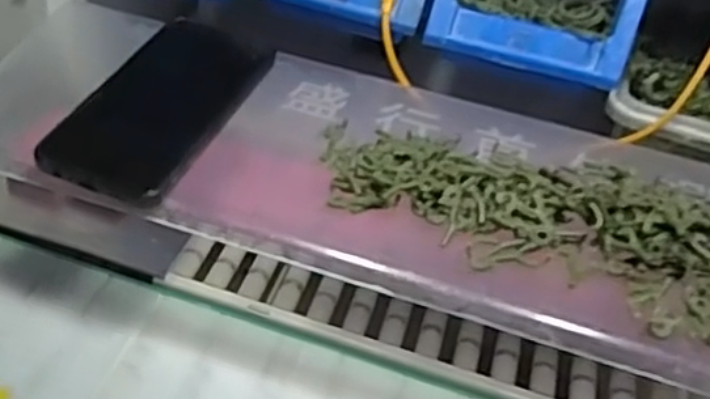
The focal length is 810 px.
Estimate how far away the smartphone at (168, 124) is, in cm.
47.9
